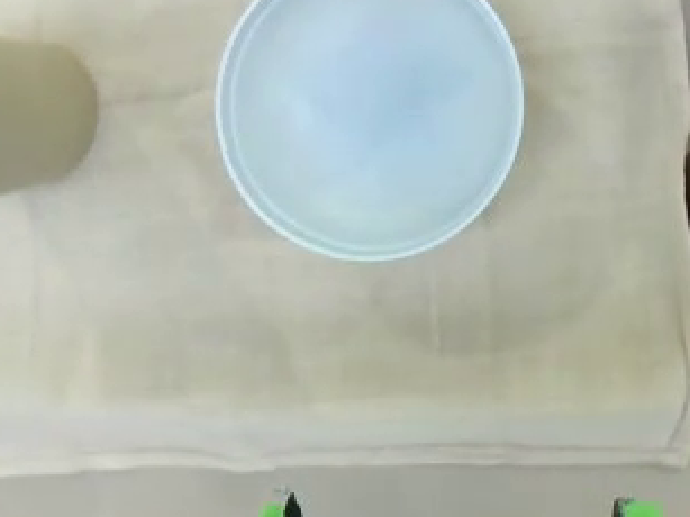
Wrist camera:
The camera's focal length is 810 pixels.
Prompt: How far apart are the spot at pixel x=205, y=41 and the spot at pixel x=64, y=174 in real space, point to point?
Response: 0.091 metres

Prompt: Along the viewing direction, how far away is the spot at pixel x=64, y=174?
Response: About 0.371 metres.

Prompt: the camera and the spot at pixel x=144, y=34 less than 0.19 metres apart? True or false?
Response: False.

Prompt: Estimate the camera's range to the spot at pixel x=205, y=41.
Response: Estimated at 0.353 metres.

